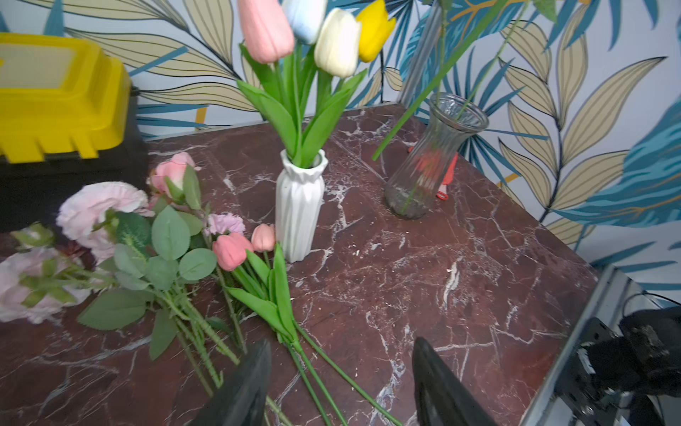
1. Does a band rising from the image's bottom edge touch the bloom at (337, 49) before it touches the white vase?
no
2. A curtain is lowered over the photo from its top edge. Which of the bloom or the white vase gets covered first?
the bloom
